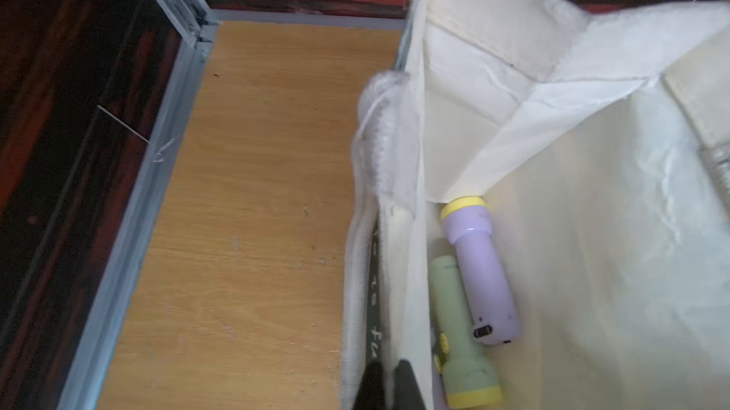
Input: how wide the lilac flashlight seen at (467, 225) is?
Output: 1.3 inches.
